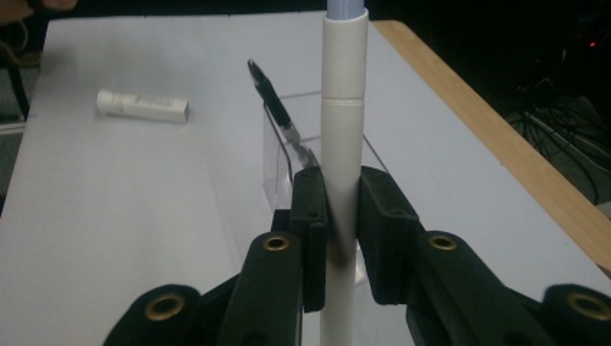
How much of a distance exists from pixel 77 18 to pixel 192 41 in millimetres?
180

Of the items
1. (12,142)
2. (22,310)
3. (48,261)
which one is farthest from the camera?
(12,142)

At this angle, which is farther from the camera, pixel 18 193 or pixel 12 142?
pixel 12 142

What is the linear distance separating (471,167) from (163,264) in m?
0.343

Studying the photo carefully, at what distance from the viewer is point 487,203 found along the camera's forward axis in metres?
0.338

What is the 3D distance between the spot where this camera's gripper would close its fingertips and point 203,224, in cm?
19.7

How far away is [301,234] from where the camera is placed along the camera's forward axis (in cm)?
6.9

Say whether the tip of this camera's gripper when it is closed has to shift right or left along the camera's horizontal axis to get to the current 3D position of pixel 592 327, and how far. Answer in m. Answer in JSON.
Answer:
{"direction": "right", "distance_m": 0.036}

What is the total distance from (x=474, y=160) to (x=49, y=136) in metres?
0.470

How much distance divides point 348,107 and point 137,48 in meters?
0.450

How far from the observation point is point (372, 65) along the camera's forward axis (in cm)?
48.4

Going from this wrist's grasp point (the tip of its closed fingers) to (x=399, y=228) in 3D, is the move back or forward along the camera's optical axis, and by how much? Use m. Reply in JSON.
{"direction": "back", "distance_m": 0.044}

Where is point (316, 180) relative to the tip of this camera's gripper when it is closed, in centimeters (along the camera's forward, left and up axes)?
(-2.6, 0.6, 0.4)

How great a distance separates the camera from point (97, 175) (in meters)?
0.295

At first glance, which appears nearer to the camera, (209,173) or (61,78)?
(209,173)

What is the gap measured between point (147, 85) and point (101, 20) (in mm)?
173

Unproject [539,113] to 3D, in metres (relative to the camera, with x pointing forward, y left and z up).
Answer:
(1.720, -1.297, 0.330)

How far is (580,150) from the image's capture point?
163.0 centimetres

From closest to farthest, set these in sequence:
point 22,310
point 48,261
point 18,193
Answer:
point 22,310
point 48,261
point 18,193

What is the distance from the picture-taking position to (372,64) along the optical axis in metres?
0.488

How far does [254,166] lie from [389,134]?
173 mm

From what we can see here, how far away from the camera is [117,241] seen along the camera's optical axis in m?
0.258

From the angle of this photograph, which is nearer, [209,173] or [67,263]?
[67,263]

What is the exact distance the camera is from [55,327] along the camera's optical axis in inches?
8.42

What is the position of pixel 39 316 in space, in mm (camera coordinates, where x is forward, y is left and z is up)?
(217, 185, -100)

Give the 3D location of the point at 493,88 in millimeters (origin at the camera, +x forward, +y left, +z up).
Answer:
(1593, -963, 430)

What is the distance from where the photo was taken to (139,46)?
16.96 inches
